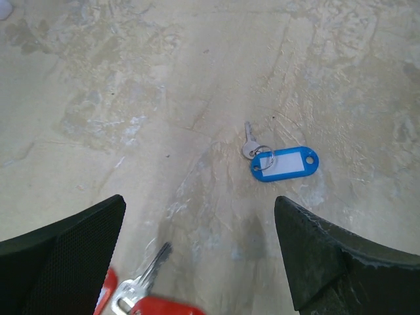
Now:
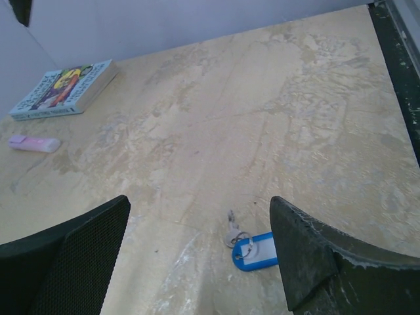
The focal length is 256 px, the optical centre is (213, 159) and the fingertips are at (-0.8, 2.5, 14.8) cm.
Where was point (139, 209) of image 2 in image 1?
[141, 110]
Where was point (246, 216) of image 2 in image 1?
[264, 129]
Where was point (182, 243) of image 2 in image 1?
[196, 150]
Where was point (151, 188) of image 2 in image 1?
[154, 87]
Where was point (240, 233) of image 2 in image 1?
[259, 146]
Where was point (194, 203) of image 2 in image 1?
[207, 110]
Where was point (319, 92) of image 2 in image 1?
[350, 0]
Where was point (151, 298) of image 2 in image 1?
[167, 201]
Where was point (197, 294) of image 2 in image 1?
[215, 199]
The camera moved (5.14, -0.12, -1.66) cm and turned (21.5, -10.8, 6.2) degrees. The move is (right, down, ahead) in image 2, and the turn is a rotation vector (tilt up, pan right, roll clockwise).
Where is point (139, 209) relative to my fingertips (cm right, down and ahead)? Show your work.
Match in image 1: (141, 110)
Lens distortion: small
Corrected for the turn = (141, 110) rotated by (-21.5, 10.8, -6.2) degrees = (192, 213)
Parallax in x = 192 - 139 = 53 px
Pixels from centre = 192 - 213 = -21 px
Depth = (focal length × move right - pixels from centre × move ahead) / parallax = (256 × 5.14 - (-21) × (-1.66)) / 53 = (1315.84 - 34.86) / 53 = 1280.98 / 53 = 24.2 cm
Right of the camera = (x - centre x) × depth / focal length = (139 - 213) × 24.2 / 256 = -7.0 cm
Down from the camera = (y - centre y) × depth / focal length = (209 - 159) × 24.2 / 256 = 4.7 cm
From the fingertips = (right, down, depth) - fingertips = (-7.0, 4.7, 24.2) - (-0.8, 2.5, 14.8) = (-6.2, 2.2, 9.4) cm
Between the fingers? no
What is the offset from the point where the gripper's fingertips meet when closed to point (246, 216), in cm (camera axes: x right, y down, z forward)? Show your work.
Match in image 1: (264, 129)
Lens distortion: small
Corrected for the turn = (264, 129) rotated by (-21.5, 10.8, -6.2) degrees = (321, 219)
Parallax in x = 321 - 246 = 75 px
Pixels from centre = 321 - 213 = 108 px
Depth = (focal length × move right - pixels from centre × move ahead) / parallax = (256 × 5.14 - 108 × (-1.66)) / 75 = (1315.84 - (-179.28)) / 75 = 1495.12 / 75 = 19.9 cm
Right of the camera = (x - centre x) × depth / focal length = (246 - 213) × 19.9 / 256 = 2.6 cm
Down from the camera = (y - centre y) × depth / focal length = (216 - 159) × 19.9 / 256 = 4.4 cm
From the fingertips = (right, down, depth) - fingertips = (2.6, 4.4, 19.9) - (-0.8, 2.5, 14.8) = (3.4, 1.9, 5.1) cm
Between the fingers? no
